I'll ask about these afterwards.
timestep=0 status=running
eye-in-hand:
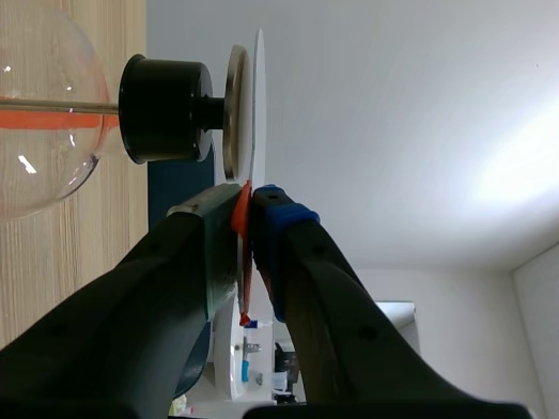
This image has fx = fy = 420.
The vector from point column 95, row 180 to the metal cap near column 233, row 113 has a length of 0.9 ft.
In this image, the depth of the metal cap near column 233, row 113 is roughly 0.5 ft.
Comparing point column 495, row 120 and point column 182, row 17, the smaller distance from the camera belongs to point column 182, row 17.
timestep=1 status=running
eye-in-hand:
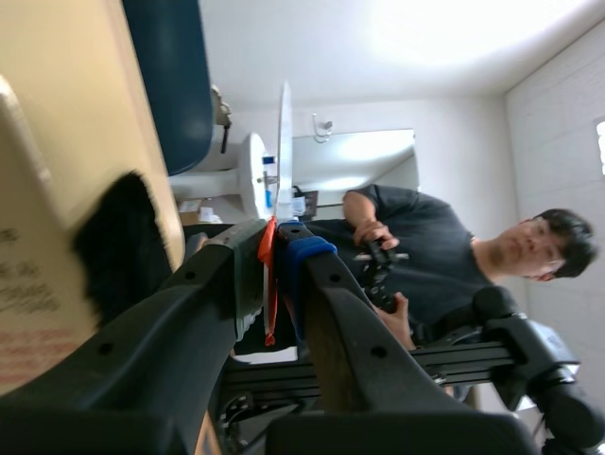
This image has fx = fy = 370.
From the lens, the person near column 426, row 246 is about 3.4 ft away.
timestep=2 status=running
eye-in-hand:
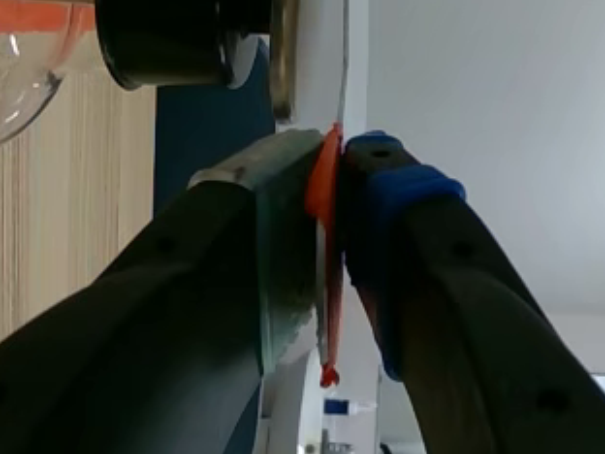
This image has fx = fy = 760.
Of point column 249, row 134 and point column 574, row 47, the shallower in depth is point column 249, row 134.
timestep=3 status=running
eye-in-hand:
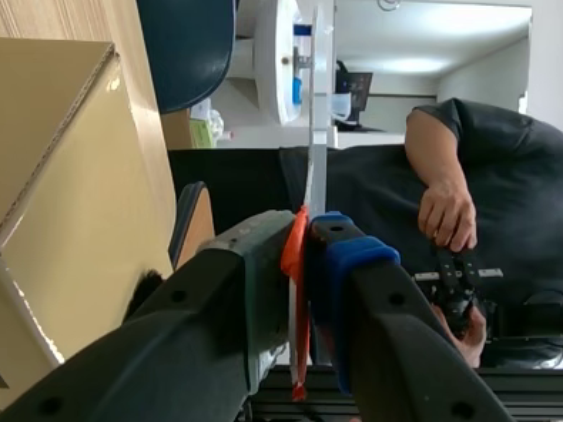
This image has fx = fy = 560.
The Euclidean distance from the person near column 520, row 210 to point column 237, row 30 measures 6.4 ft.
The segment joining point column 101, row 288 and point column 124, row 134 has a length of 0.2 ft.
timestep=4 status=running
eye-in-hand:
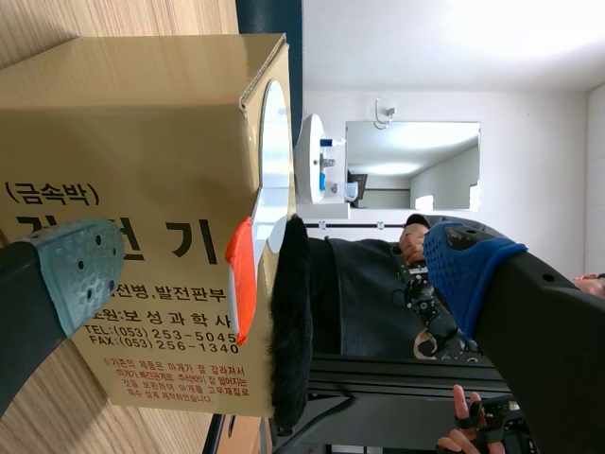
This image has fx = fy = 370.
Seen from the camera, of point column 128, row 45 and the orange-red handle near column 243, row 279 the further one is point column 128, row 45.
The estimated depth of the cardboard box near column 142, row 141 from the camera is 0.4 ft.
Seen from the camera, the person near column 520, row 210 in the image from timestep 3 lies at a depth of 3.3 ft.
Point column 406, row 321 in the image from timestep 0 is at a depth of 9.1 ft.
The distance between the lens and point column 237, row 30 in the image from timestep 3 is 8.7 ft.
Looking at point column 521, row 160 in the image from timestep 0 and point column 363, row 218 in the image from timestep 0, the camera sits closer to point column 521, row 160 in the image from timestep 0.
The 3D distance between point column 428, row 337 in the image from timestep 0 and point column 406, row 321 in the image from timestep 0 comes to 0.6 ft.
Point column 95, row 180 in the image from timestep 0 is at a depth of 1.3 ft.
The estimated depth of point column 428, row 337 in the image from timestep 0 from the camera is 8.8 ft.
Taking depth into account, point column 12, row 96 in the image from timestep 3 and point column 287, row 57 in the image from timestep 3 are 7.8 ft apart.
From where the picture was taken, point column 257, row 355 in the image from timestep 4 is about 0.6 ft away.
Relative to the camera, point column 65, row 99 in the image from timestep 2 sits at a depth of 1.3 ft.
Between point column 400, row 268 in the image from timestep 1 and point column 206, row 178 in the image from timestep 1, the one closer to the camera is point column 400, row 268 in the image from timestep 1.
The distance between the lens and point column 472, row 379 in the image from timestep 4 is 2.6 ft.
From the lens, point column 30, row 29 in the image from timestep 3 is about 1.2 ft away.
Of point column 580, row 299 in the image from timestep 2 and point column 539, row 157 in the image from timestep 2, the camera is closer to point column 539, row 157 in the image from timestep 2.
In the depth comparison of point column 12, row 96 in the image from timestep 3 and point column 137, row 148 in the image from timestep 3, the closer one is point column 12, row 96 in the image from timestep 3.
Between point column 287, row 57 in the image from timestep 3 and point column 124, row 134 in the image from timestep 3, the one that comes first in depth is point column 124, row 134 in the image from timestep 3.
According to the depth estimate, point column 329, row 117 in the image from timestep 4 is 8.9 ft from the camera.
